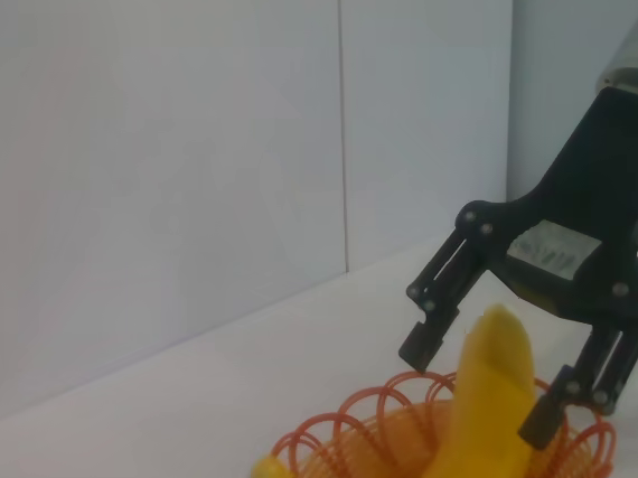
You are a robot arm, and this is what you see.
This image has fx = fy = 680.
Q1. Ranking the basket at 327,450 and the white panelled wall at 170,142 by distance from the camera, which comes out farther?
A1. The white panelled wall

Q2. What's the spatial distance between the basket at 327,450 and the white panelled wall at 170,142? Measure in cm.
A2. Around 26.1 cm

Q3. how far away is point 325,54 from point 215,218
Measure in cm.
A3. Around 18.2 cm

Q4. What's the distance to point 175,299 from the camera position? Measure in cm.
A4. Around 51.3 cm

